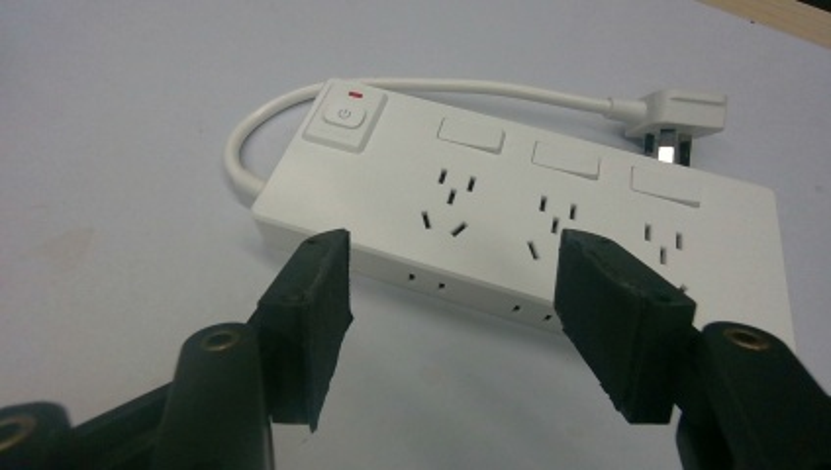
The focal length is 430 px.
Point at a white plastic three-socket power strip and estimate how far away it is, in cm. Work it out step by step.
Location: (453, 187)
Opposite edges: (281, 161), (786, 292)
Size in pixels = √((786 - 281)² + (292 - 161)²) = 522 px
Real size ≈ 21.2 cm
Depth = focal length × real size / size in pixels = 430 × 21.2 / 522 = 17.5 cm
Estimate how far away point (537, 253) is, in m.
0.17
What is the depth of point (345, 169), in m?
0.18
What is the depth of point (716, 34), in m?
0.28
